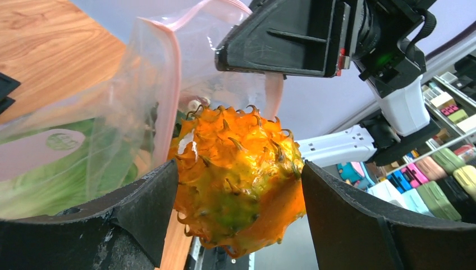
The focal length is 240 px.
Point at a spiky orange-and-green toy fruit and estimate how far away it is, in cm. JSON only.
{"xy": [240, 198], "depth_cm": 12.9}
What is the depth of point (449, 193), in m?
2.994
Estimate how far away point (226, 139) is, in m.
0.147
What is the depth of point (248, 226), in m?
0.134
